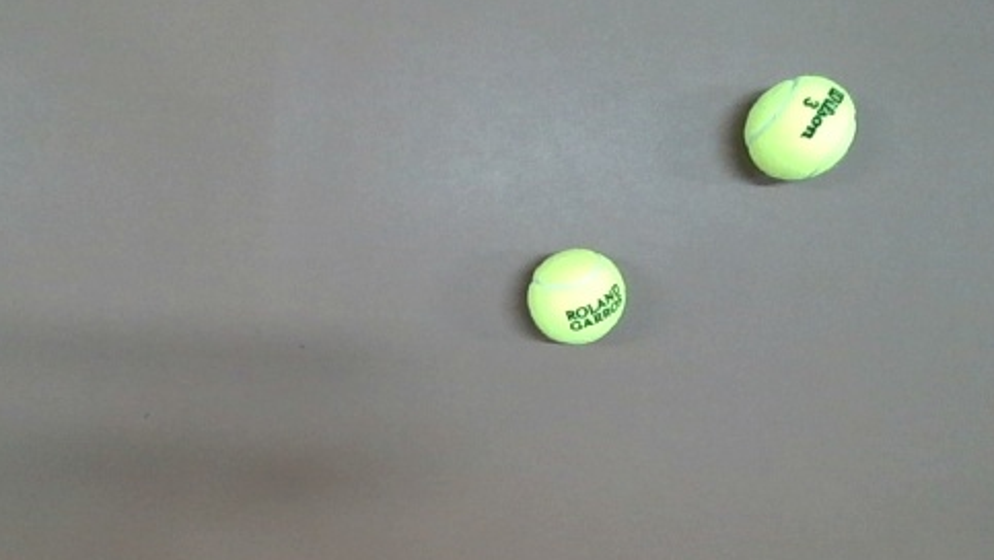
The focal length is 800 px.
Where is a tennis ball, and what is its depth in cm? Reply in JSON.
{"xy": [801, 126], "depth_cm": 52.8}
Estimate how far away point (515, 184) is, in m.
0.60
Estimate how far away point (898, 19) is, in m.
0.57
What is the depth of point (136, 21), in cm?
58.1
